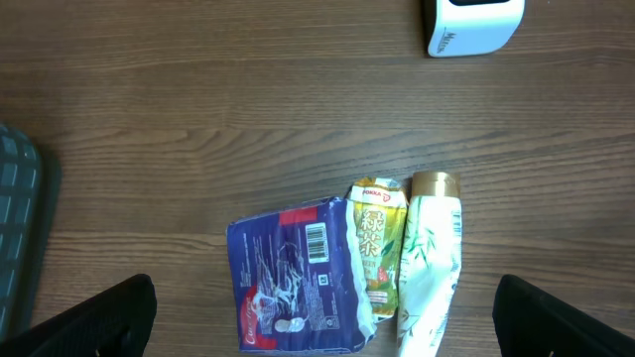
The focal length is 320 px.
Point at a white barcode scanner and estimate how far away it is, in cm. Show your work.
Pixel: (470, 25)
Endpoints: (426, 28), (516, 28)
Size in the image = 516 - 426 = 90 px
True size ≈ 9.2 cm
Depth = focal length * true size / size in the image = 320 * 9.2 / 90 = 32.7 cm
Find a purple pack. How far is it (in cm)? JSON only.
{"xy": [303, 302], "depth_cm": 26.9}
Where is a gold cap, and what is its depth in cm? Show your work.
Pixel: (433, 182)
Endpoints: (413, 183), (459, 185)
Size in the image = sqrt((459 - 413)^2 + (185 - 183)^2) = 46 px
True size ≈ 4.5 cm
Depth = focal length * true size / size in the image = 320 * 4.5 / 46 = 31.3 cm
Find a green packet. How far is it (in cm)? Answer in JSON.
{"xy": [378, 193], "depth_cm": 32.9}
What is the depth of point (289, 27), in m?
0.401
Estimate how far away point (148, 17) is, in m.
0.414
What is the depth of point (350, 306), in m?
0.263
